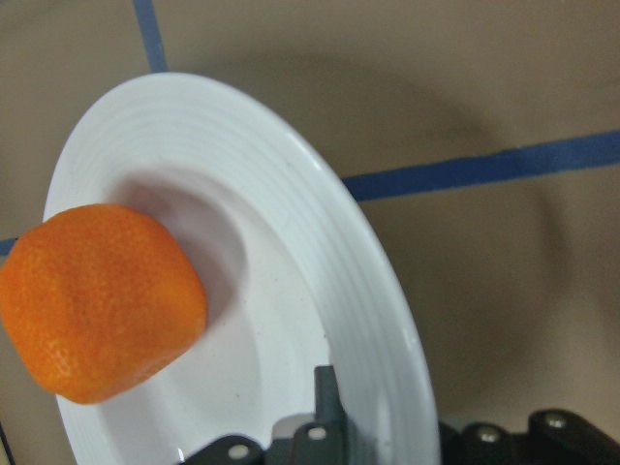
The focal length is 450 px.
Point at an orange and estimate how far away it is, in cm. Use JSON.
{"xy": [104, 297], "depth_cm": 14.8}
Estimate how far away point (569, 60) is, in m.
0.134
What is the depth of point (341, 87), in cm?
16.4
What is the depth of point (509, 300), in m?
0.159
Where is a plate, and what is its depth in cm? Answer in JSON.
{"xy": [175, 145], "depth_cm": 14.9}
